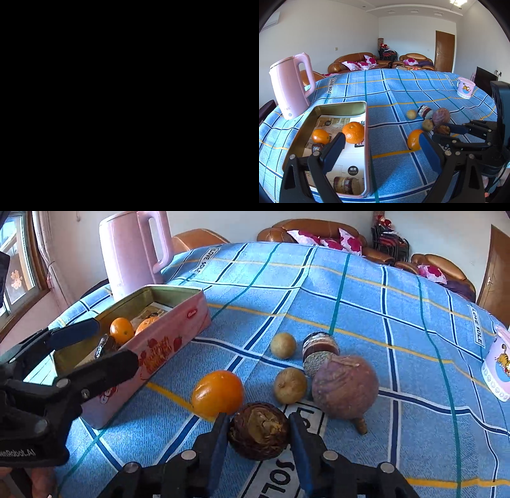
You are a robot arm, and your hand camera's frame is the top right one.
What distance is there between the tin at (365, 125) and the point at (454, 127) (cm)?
16.8 cm
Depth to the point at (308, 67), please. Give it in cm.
24.0 cm
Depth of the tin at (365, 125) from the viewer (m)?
0.163 m
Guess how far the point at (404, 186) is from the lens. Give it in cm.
10.6 cm
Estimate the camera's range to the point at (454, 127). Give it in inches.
5.6 in
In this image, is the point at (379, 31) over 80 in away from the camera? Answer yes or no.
yes
